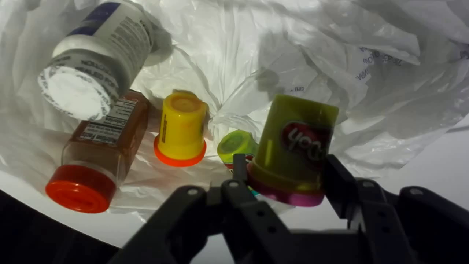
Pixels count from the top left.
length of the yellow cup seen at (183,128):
7 cm
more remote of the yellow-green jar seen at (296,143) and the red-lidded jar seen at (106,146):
The red-lidded jar
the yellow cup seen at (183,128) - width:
4 cm
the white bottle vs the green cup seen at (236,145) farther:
The green cup
